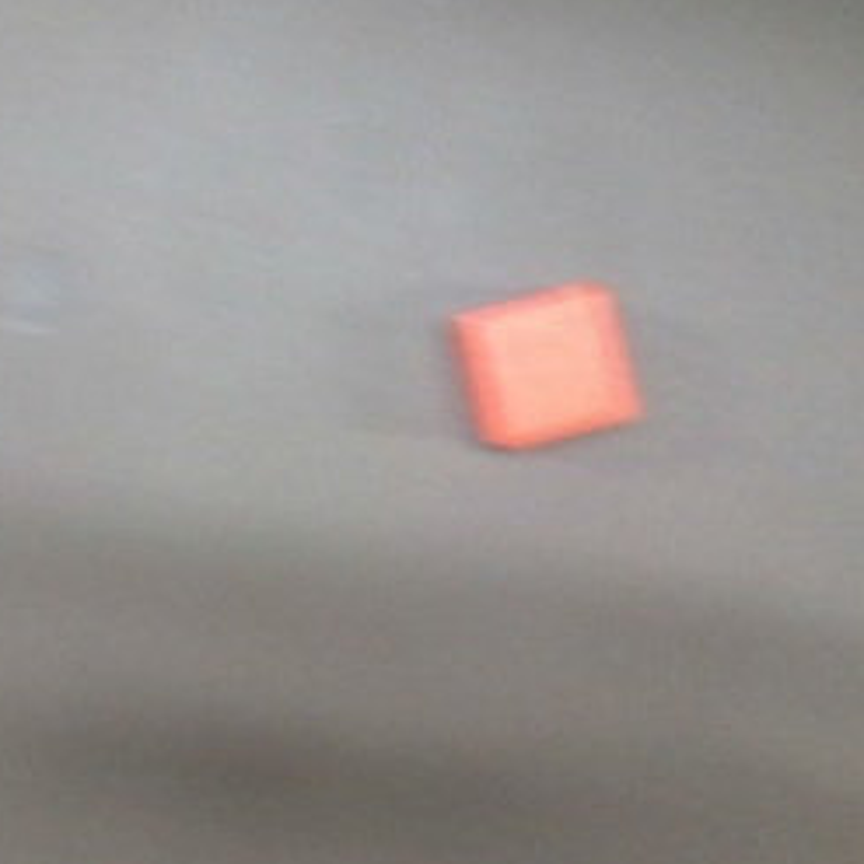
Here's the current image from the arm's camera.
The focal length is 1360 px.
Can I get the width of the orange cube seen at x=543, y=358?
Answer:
around 59 mm
